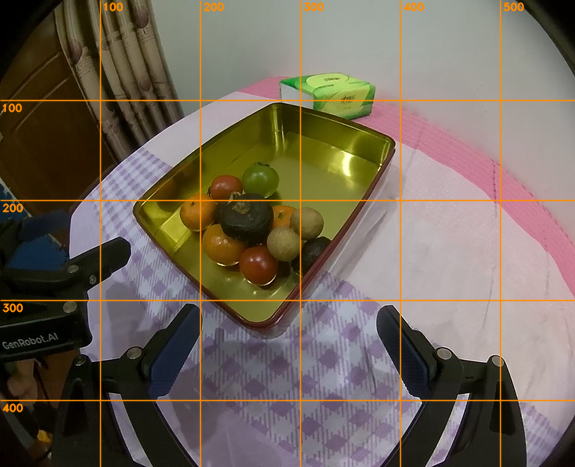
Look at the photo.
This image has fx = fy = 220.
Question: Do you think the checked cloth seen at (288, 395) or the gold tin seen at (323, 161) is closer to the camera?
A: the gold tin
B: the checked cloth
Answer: B

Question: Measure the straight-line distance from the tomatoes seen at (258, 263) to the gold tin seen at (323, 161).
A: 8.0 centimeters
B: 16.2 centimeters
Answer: B

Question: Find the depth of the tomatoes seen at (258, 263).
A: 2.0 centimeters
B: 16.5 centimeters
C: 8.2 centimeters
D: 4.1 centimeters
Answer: B

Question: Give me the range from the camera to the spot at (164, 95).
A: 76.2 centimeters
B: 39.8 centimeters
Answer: A

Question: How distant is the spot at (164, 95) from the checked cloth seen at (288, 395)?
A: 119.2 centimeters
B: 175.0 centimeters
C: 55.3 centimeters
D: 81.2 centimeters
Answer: A

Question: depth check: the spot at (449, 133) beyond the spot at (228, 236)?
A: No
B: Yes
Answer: B

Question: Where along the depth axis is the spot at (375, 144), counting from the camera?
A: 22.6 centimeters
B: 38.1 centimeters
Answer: A

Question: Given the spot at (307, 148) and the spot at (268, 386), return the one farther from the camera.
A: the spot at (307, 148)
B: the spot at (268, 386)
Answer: A

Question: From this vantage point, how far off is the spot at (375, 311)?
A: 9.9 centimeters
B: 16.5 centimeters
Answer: B

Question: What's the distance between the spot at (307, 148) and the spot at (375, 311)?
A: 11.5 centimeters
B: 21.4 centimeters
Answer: B

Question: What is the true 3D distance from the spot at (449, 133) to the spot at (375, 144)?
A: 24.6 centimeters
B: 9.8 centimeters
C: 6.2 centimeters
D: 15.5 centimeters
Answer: A

